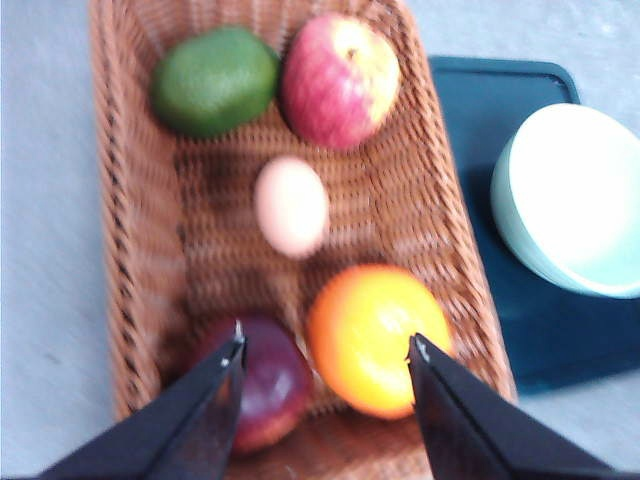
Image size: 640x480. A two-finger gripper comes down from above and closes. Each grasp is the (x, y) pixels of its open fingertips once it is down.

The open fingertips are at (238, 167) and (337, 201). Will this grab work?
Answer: Yes

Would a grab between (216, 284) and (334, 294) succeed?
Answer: No

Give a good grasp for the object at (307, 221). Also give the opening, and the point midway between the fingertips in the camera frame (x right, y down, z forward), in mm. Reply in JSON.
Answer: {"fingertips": [[234, 214], [331, 213]], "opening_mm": 62, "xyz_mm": [-30, -16, 287]}

